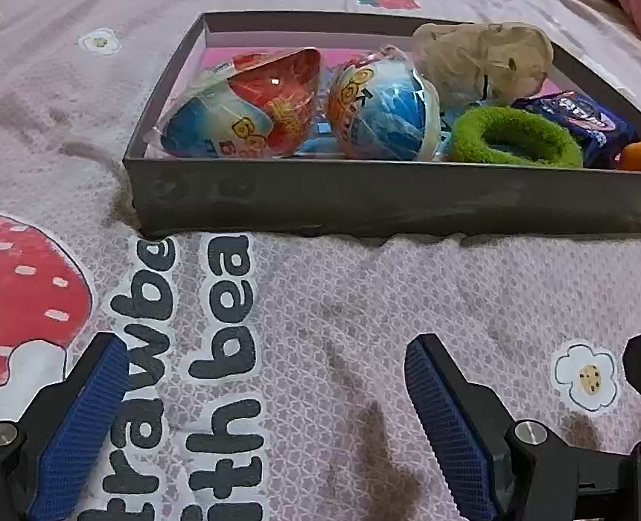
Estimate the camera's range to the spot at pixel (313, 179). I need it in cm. 17.4 cm.
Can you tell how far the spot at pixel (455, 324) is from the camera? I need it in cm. 16.7 cm.
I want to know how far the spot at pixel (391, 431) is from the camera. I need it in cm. 13.8 cm.
